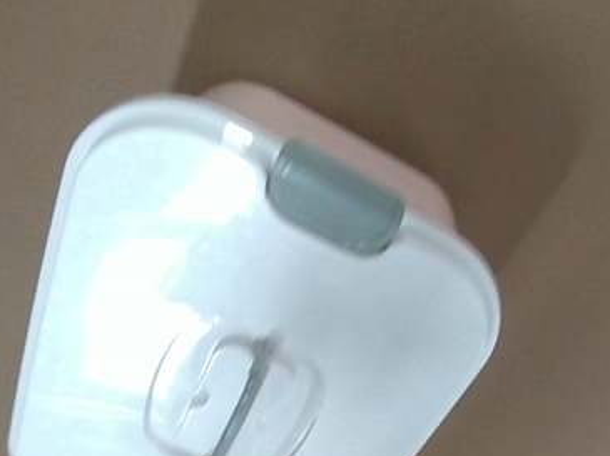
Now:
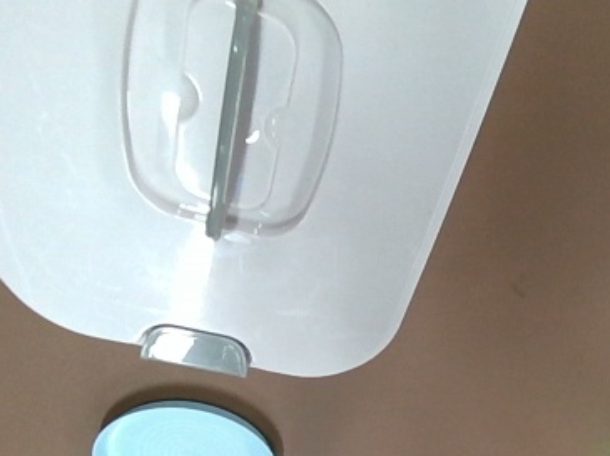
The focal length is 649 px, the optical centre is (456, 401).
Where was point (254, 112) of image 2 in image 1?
[251, 411]
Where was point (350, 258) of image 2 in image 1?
out of view
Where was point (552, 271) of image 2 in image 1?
out of view
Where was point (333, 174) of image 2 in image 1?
[304, 455]
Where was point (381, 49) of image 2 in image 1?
[356, 393]
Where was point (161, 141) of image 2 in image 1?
[173, 415]
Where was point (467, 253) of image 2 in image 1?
out of view
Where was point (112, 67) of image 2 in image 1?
[148, 371]
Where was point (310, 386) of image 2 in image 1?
out of view
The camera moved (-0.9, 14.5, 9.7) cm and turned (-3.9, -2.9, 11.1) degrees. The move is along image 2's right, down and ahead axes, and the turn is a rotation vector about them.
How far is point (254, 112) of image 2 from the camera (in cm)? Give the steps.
In image 1: (251, 411)
Lens distortion: small
Corrected for the turn = (251, 411) rotated by (3.9, 2.9, -11.1) degrees = (288, 403)
Disparity in y = 403 - 112 = 291 px
Pixels from centre = 403 - 401 = 2 px
Depth = (focal length * move down - pixels from centre * move ahead) / disparity = (649 * 14.5 - 2 * 9.7) / 291 = (9410.5 - 19.4) / 291 = 9391.1 / 291 = 32.3 cm
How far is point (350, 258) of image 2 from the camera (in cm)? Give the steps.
In image 1: out of view, so can't triangulate
Estimated depth: about 38.1 cm
